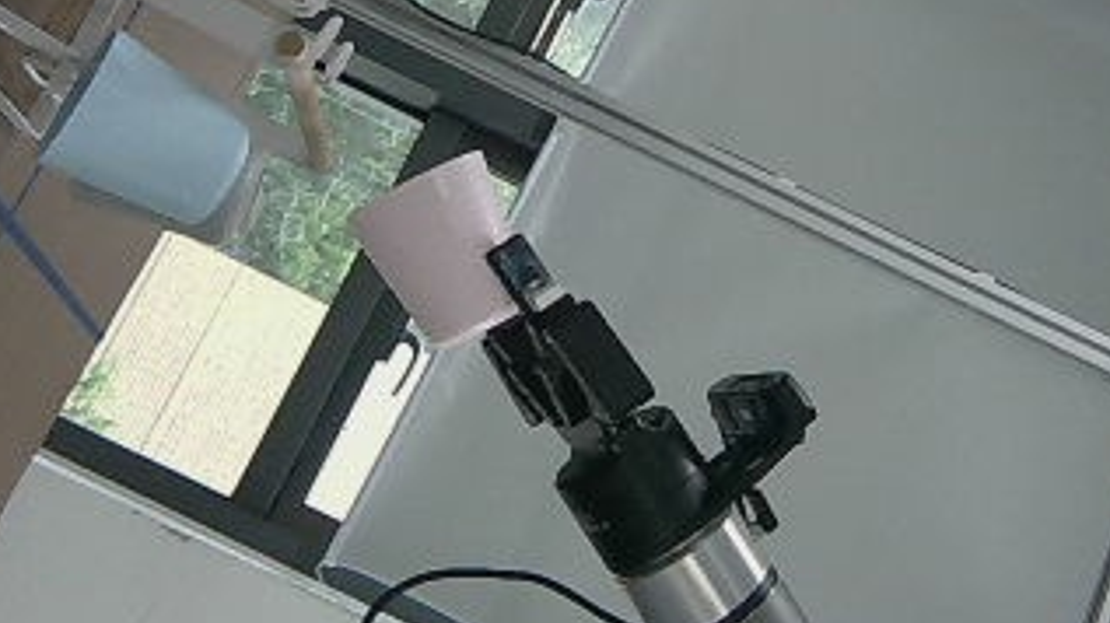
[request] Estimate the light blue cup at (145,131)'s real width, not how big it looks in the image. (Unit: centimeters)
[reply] 9 cm or so.
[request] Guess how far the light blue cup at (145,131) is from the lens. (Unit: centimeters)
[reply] The camera is 77 cm from the light blue cup at (145,131).
